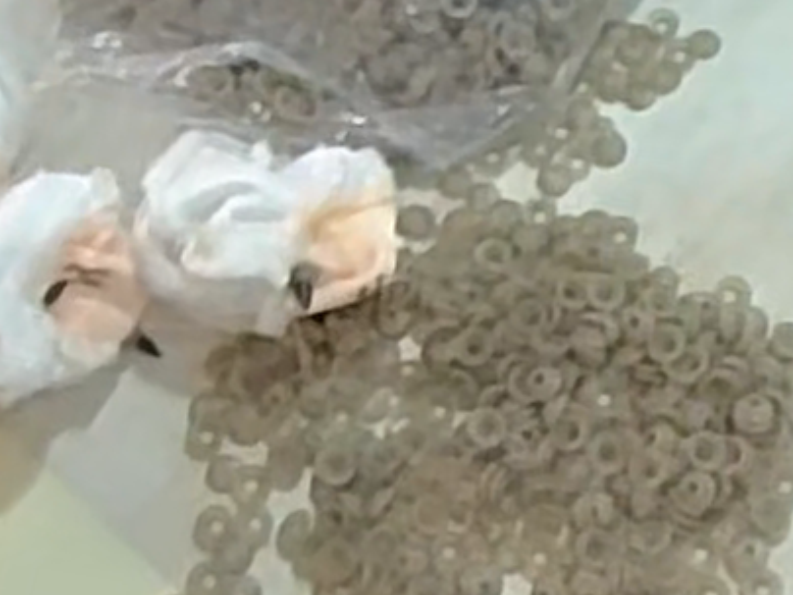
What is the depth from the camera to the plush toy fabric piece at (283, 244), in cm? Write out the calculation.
Opposite edges: (132, 236), (398, 236)
True size across the line of sight: about 6.3 cm
Size in pixels = 398 - 132 = 266 px
Focal length: about 1490 px
Depth = focal length * true size / size in pixels = 1490 * 6.3 / 266 = 35.3 cm
